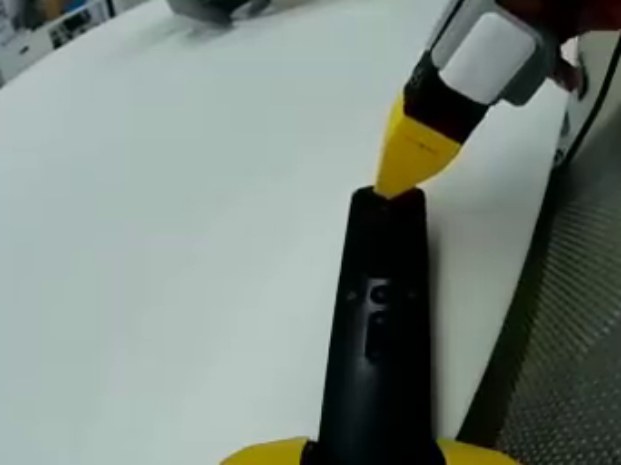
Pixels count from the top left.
### So how far is pixel x=122, y=362 from the black remote located at x=373, y=346?
12.0 centimeters

### Which one is more in the foreground, pixel x=122, y=362 or the black remote located at x=373, y=346?
The black remote located at x=373, y=346

### Ranking pixel x=164, y=202 and pixel x=211, y=313 by distance from the camera, which comes out farther?
Pixel x=164, y=202

### how far away is pixel x=115, y=227 from the camera in this shot
22.3 centimeters

### Depth estimate for pixel x=438, y=206, please.
19.4 centimeters

### How far away does pixel x=262, y=44 sit from the point where this was shot?
40.7 centimeters

